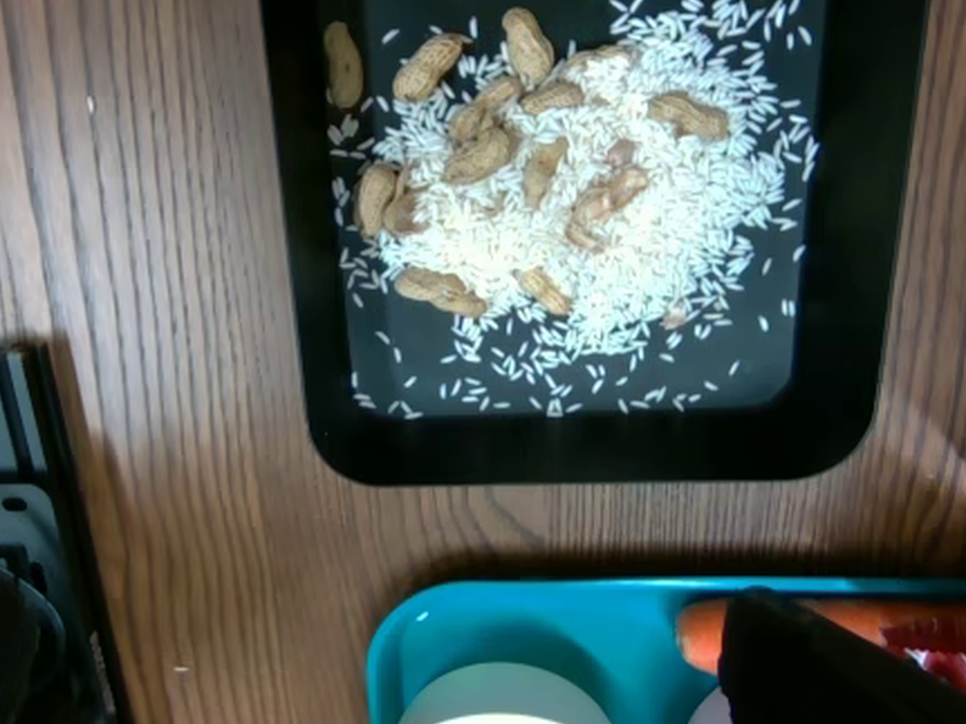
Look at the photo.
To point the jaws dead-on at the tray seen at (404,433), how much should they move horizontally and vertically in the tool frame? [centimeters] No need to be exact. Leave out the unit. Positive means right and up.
1, -8
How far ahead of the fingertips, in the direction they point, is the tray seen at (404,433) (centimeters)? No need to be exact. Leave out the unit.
18
